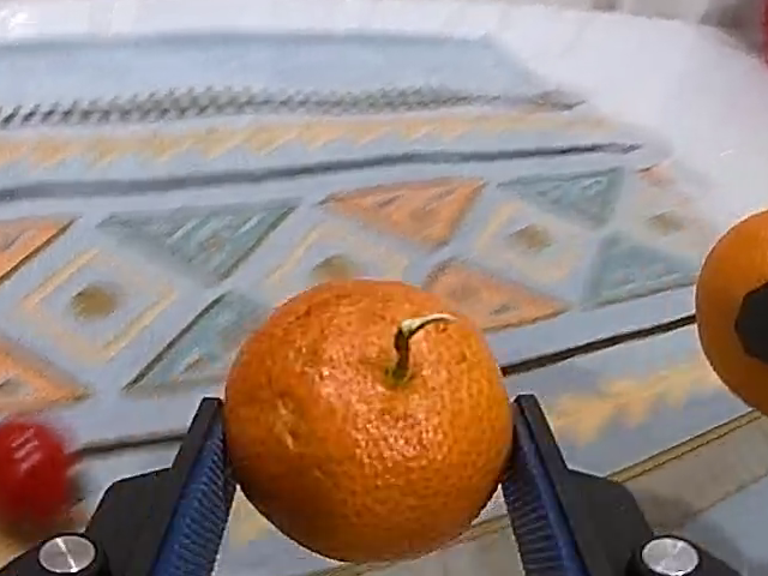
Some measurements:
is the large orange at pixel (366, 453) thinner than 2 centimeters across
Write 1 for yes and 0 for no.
0
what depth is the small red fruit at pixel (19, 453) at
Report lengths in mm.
186 millimeters
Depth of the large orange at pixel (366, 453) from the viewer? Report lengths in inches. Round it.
4 inches
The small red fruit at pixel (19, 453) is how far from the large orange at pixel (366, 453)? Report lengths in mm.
134 millimeters
